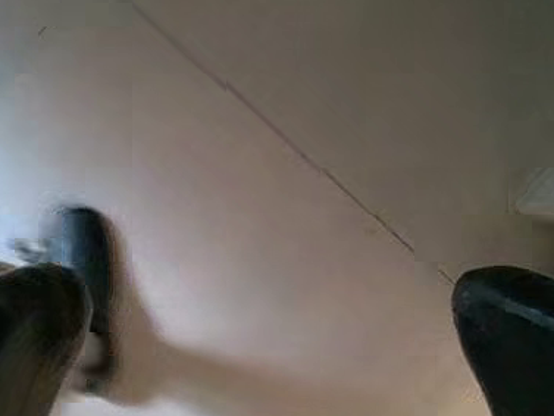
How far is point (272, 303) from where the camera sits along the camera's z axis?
2.076 ft

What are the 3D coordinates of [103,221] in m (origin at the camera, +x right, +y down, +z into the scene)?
(-0.180, 0.014, 0.594)

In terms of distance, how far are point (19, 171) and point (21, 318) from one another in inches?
21.95

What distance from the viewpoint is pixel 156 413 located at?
627mm

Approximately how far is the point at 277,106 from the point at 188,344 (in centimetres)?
26.7

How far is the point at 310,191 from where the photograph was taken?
62.5 centimetres

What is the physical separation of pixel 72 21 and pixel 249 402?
0.44 m

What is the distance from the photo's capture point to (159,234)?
0.60m

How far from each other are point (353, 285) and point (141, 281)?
0.23m

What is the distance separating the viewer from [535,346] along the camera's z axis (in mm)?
79

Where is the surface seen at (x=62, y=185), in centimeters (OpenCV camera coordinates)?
(-22.0, -2.2, 58.6)

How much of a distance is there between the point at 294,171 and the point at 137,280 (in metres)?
0.20

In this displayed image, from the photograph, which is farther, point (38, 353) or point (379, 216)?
point (379, 216)

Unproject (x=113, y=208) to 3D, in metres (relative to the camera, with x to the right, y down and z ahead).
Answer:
(-0.169, 0.001, 0.595)

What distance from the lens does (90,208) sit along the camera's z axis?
591 millimetres

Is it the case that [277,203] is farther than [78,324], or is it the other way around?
[277,203]

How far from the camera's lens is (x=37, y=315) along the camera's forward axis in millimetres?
79

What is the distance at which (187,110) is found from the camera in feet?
1.95

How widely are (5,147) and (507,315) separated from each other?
58.4 centimetres

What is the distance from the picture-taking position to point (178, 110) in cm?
59.4

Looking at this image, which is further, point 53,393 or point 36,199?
point 36,199
